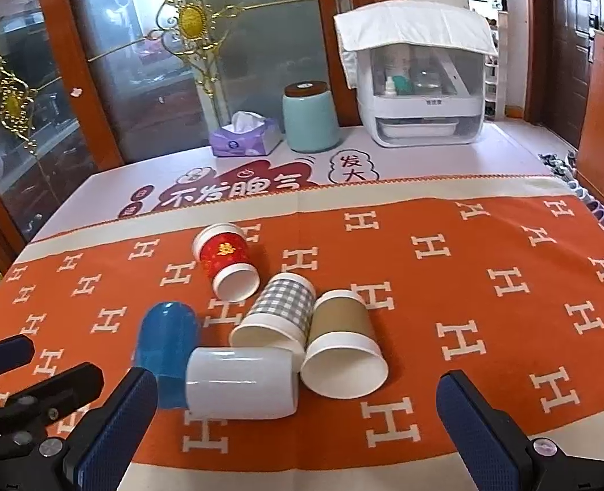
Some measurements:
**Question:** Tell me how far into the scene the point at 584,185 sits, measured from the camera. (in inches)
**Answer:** Around 71.2 inches.

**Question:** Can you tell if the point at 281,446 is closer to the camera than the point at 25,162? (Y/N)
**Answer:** Y.

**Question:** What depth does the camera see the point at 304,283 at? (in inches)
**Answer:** Around 14.3 inches.

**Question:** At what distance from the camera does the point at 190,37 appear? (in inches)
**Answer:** Around 28.4 inches.

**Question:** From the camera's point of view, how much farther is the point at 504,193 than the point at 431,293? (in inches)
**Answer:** Around 5.6 inches.

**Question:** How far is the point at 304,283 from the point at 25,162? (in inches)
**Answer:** Around 48.0 inches.

